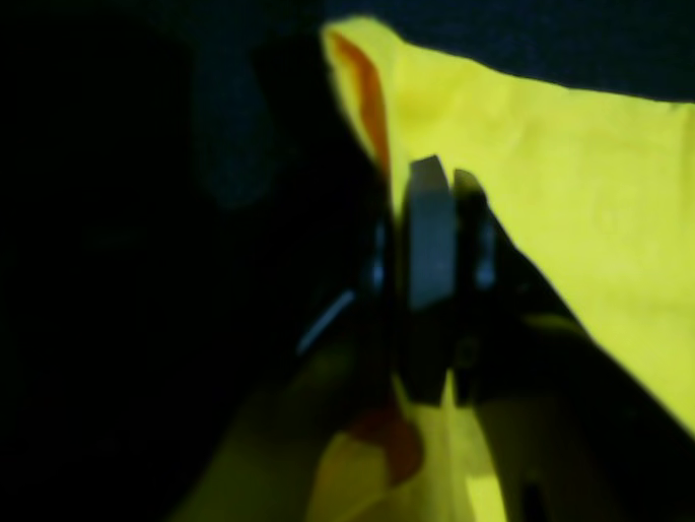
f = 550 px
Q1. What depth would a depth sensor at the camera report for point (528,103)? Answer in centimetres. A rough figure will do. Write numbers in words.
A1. Fourteen centimetres

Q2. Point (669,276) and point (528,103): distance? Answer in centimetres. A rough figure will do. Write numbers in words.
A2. Six centimetres

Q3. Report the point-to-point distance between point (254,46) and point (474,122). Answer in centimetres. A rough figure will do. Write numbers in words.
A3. Six centimetres

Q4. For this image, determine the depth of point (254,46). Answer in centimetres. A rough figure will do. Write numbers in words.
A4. Fourteen centimetres

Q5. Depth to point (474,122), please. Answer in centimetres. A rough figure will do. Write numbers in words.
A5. Fourteen centimetres

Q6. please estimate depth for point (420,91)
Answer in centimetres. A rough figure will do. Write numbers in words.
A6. Fourteen centimetres

